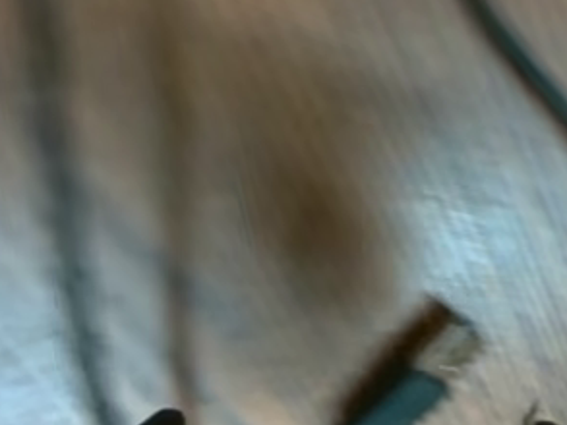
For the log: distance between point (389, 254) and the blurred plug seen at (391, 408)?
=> It's about 0.034 meters.
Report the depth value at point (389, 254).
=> Somewhere near 0.132 meters.
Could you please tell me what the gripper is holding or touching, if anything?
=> The gripper can't be clearly made out here, so I can't tell whether it is holding or touching anything.
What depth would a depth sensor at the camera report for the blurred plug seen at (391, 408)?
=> Depth: 0.134 meters.
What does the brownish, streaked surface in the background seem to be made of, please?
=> It looks like wood or a wood-effect material, though the blur makes it hard to be sure.
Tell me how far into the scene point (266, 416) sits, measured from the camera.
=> 0.141 meters from the camera.
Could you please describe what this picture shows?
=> It is a blurry close-up of a brownish, streaked surface with bluish-white glare, with dark and brown cable-like strands on the left, a dark cable at the top right, and a dark teal object with a pale, metallic-looking end near the bottom.
